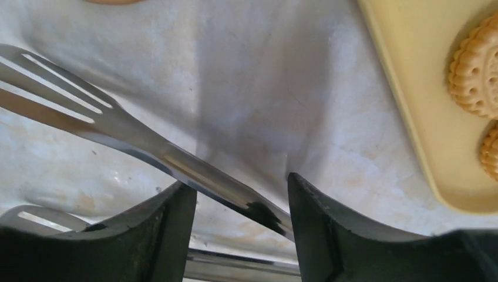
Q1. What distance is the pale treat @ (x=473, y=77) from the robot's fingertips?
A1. Estimated at 116 millimeters.

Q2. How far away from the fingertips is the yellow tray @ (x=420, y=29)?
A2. Around 111 millimeters, I'd say.

